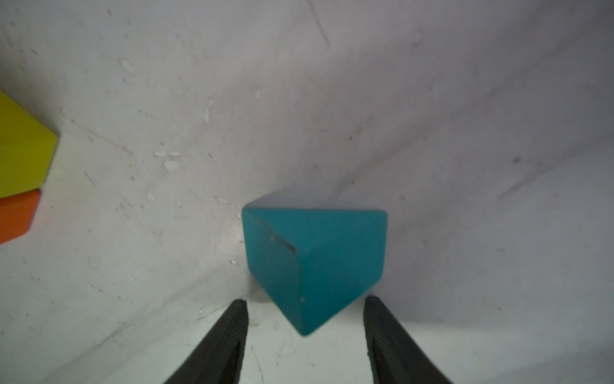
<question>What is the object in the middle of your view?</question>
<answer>A teal triangular block</answer>
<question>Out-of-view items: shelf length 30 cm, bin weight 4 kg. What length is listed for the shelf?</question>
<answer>30 cm</answer>
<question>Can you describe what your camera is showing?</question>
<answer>A block with a triangular outline sits on a pale, marbled surface just beyond two dark gripper fingertips, with yellow and orange pieces partly in view at the side.</answer>
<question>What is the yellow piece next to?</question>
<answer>The yellow piece is next to an orange piece.</answer>
<question>I'm trying to aim at the teal triangle @ (x=315, y=259) — tell me the sideways and up/down shift.</question>
<answer>0.3 cm right and 4.2 cm up</answer>
